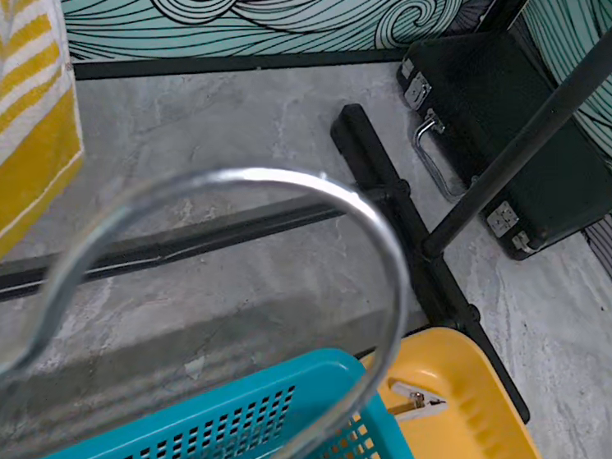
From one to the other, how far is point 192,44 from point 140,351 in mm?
357

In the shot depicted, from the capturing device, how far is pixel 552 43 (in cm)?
79.2

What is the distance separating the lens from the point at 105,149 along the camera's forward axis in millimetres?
567

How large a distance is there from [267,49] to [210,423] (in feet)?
1.591

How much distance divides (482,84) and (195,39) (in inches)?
14.30

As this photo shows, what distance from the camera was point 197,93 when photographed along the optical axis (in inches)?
25.14

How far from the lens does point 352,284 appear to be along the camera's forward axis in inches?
22.65

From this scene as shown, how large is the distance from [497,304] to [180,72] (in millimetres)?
443

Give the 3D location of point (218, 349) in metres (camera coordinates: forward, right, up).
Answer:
(0.498, -0.074, -0.101)

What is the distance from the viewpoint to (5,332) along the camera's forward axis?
0.457 meters

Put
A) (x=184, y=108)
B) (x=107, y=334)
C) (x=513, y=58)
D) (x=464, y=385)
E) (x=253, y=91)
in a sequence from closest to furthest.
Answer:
(x=107, y=334) → (x=464, y=385) → (x=184, y=108) → (x=253, y=91) → (x=513, y=58)

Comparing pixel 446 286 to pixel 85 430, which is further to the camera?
pixel 446 286

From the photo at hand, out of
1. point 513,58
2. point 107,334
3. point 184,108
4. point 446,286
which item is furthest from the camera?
point 513,58

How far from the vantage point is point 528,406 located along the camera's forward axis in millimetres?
564

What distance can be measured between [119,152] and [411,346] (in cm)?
33.1

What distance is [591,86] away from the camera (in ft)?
1.278

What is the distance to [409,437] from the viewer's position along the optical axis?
501 millimetres

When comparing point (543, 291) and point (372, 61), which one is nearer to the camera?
point (543, 291)

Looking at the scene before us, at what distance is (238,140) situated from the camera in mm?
622

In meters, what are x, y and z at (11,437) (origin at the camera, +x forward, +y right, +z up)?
(0.422, -0.208, -0.141)

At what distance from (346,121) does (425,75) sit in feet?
0.441

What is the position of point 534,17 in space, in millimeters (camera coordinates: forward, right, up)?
(810, 346, 297)

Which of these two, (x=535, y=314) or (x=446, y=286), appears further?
(x=535, y=314)
